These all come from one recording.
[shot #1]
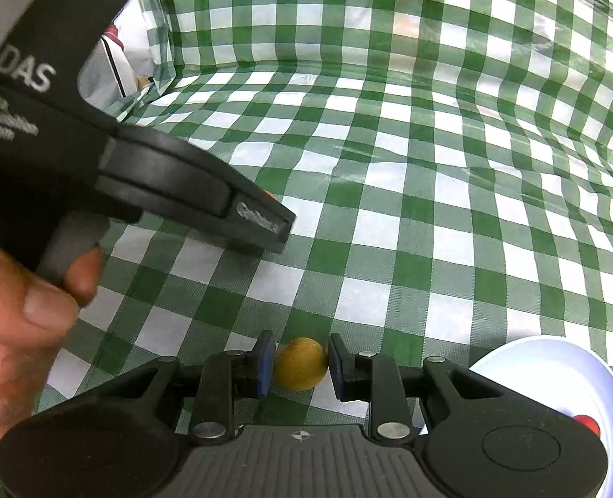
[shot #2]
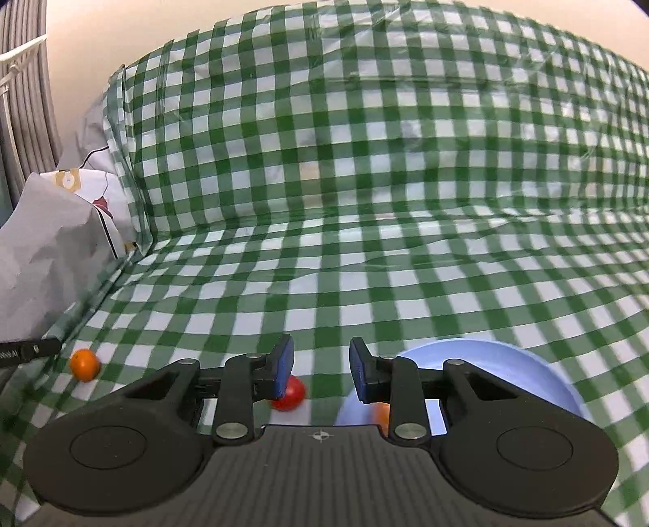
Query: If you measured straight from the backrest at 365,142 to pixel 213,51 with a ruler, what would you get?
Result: 0.338 m
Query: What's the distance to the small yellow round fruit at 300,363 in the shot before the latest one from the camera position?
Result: 0.129 m
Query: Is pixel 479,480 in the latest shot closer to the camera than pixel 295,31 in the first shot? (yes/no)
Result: yes
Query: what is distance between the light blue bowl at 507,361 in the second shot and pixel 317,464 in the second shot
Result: 0.235 m
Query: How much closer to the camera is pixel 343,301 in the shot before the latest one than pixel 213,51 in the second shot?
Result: 0.221 m
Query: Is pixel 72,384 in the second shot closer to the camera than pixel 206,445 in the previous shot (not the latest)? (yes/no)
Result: no
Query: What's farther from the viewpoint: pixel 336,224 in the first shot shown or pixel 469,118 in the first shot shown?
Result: pixel 469,118 in the first shot shown
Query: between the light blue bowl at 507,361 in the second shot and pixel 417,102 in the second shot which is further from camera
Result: pixel 417,102 in the second shot
